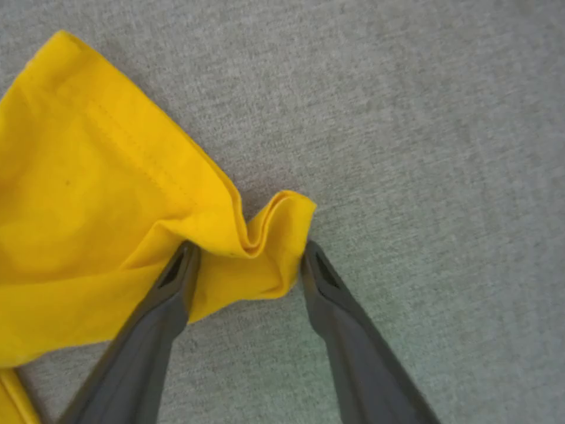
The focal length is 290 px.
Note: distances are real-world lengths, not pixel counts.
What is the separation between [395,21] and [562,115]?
0.075 metres

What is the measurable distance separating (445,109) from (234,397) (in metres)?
0.129

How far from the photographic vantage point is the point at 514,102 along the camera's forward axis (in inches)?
4.57

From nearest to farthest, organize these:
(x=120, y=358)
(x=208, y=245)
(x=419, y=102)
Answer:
(x=120, y=358) < (x=208, y=245) < (x=419, y=102)

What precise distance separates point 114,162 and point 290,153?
59 mm

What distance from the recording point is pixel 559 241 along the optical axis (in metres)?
0.118

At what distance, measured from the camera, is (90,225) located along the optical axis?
3.43 inches

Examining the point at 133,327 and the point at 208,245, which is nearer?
the point at 133,327

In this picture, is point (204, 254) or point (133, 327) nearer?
point (133, 327)

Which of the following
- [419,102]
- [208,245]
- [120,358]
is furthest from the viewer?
[419,102]

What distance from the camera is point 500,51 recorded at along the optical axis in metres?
0.116

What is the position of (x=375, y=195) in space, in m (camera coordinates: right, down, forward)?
(0.032, -0.006, 0.107)

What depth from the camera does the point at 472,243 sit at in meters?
0.112

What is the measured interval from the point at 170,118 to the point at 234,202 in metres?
0.038

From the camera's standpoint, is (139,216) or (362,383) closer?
(362,383)

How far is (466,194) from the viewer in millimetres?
112

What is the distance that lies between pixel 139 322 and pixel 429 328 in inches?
3.92

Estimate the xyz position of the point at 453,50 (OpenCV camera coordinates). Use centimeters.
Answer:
(6.3, -6.0, 11.3)

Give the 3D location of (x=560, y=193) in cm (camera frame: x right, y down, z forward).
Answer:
(10.6, -0.7, 11.8)

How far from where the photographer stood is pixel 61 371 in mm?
93

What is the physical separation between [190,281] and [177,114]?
0.057m

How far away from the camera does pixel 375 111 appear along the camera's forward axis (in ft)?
0.352

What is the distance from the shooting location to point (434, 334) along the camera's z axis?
0.111 meters
